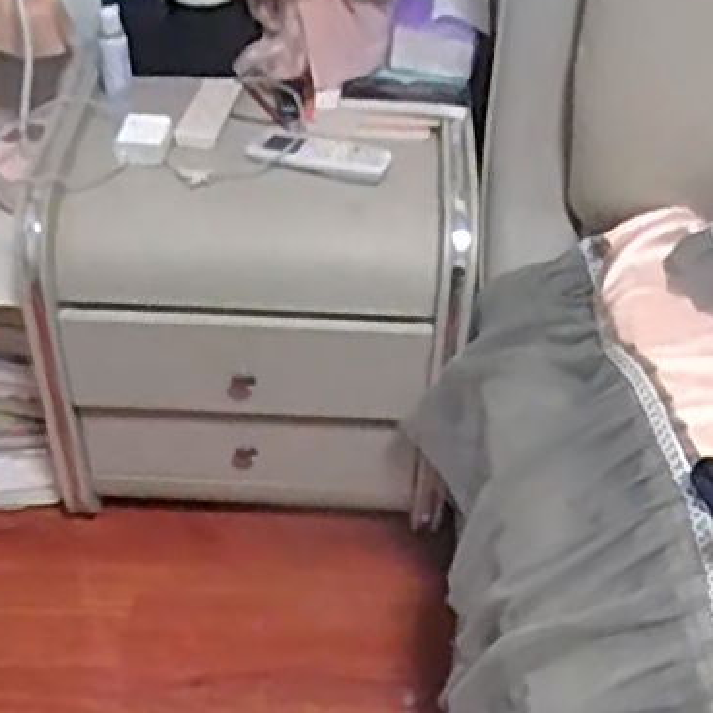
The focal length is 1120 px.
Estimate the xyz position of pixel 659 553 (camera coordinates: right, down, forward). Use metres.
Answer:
(0.228, 0.149, 0.856)

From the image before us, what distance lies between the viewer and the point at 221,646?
126.2 centimetres

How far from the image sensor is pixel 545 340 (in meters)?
1.103

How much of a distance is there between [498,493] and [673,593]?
22.2 centimetres

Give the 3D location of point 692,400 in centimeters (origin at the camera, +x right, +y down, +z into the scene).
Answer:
(28.0, 3.8, 95.9)

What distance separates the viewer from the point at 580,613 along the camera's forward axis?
2.864 feet

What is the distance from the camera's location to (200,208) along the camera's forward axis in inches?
46.29

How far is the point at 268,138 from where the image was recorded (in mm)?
1217

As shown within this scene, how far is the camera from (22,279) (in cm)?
119.1

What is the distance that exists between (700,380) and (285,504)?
1.846 feet

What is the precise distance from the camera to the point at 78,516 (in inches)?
53.51

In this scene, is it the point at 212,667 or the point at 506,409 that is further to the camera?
the point at 212,667

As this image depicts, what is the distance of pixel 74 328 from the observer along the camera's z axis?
118.4 centimetres

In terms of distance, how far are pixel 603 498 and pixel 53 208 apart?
24.64 inches

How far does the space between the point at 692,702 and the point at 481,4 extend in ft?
2.718

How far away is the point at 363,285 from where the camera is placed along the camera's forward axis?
115.0cm

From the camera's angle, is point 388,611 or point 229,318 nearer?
point 229,318

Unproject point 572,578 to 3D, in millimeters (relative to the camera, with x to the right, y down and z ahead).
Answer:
(171, 177, 895)

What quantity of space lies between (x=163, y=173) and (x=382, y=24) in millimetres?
316

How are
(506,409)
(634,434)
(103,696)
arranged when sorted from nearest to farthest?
(634,434)
(506,409)
(103,696)

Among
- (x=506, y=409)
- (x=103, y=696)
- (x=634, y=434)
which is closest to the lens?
(x=634, y=434)

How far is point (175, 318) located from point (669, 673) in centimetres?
60.8
